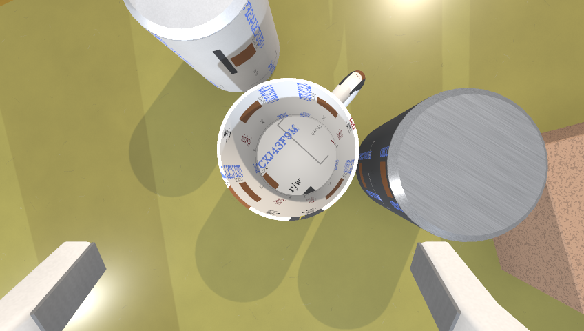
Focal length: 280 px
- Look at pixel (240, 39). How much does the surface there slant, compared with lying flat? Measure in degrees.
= 90
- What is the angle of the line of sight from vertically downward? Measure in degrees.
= 4
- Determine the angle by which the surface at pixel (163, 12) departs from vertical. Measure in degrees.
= 90
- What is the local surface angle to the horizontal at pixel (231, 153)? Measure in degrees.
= 90
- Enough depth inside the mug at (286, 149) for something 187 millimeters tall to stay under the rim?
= no
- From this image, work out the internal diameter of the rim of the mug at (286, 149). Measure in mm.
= 74
